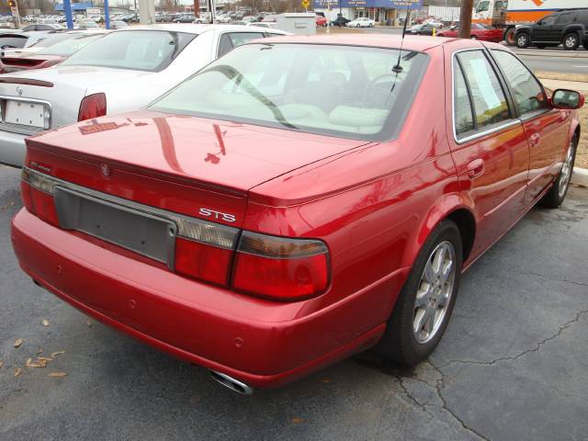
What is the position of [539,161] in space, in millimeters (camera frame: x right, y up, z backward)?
(1777, 429, -4023)

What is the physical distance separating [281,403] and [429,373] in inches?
30.7

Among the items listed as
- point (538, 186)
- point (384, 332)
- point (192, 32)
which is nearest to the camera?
point (384, 332)

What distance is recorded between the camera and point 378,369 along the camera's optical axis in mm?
2801

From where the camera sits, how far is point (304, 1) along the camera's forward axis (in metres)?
26.8

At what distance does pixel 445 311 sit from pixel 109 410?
5.71ft

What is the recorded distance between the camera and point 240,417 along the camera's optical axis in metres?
2.44

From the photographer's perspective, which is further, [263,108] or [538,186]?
[538,186]

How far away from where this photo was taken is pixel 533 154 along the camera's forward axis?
382 cm

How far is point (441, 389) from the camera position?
266 centimetres

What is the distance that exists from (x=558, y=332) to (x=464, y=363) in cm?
72

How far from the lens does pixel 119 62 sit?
18.9ft

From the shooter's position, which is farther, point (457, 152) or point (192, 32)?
point (192, 32)

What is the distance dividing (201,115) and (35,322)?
153cm

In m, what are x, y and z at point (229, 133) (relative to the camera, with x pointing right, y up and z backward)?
(-0.29, 0.39, -2.52)

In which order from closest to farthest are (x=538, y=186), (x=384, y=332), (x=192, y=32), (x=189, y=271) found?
(x=189, y=271) < (x=384, y=332) < (x=538, y=186) < (x=192, y=32)

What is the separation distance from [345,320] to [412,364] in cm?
80

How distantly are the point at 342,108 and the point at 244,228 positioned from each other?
3.64 feet

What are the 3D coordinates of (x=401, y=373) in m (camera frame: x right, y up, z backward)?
(0.53, -0.76, -2.78)

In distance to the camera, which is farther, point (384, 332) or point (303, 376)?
point (384, 332)

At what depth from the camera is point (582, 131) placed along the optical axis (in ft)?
26.9

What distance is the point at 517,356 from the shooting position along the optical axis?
2951mm

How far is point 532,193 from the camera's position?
414 centimetres
